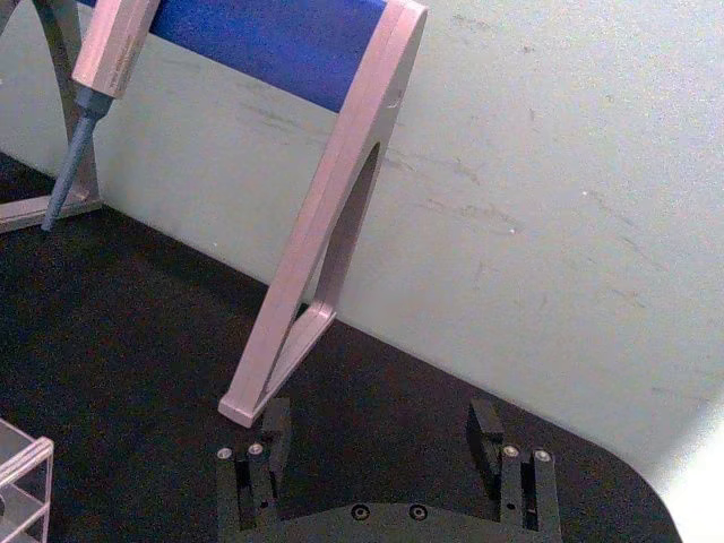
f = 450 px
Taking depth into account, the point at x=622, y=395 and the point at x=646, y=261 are 0.130 m apart.
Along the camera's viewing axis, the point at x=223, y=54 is 0.272 m out.
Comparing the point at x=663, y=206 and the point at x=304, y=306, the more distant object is the point at x=304, y=306.
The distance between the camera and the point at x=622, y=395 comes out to 0.408 m.
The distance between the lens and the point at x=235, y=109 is 0.415 m.
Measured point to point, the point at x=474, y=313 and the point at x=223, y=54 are 0.297 m apart.
